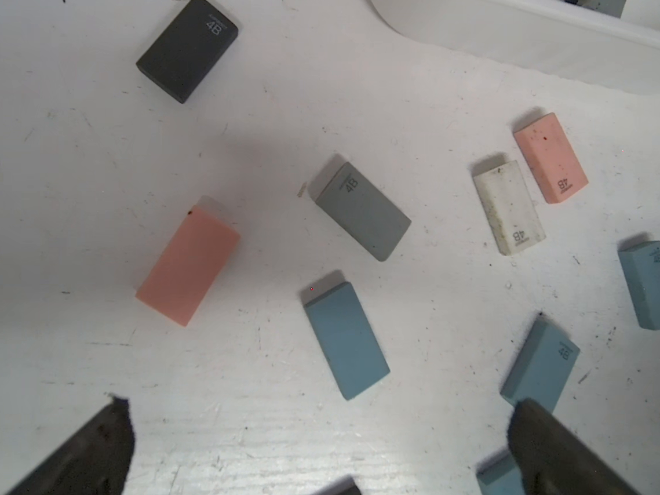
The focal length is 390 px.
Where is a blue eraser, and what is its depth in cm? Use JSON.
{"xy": [644, 261], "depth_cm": 22.9}
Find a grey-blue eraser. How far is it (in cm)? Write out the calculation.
Pixel: (339, 322)
Edges: (326, 292), (368, 387)
Apparent size = √((368 - 326)² + (387 - 292)²) = 104 px
Physical size ≈ 4.6 cm
Depth = focal length · physical size / apparent size = 390 · 4.6 / 104 = 17.2 cm
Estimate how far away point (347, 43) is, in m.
0.212
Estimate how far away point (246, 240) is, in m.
0.188
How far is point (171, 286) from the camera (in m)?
0.169
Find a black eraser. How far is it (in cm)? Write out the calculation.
Pixel: (177, 61)
Edges: (158, 85), (218, 10)
Apparent size = √((218 - 158)² + (85 - 10)²) = 96 px
Physical size ≈ 4.5 cm
Depth = focal length · physical size / apparent size = 390 · 4.5 / 96 = 18.3 cm
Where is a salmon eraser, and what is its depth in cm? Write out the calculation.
Pixel: (188, 266)
Edges: (164, 250), (212, 281)
Apparent size = √((212 - 164)² + (281 - 250)²) = 57 px
Physical size ≈ 2.4 cm
Depth = focal length · physical size / apparent size = 390 · 2.4 / 57 = 16.4 cm
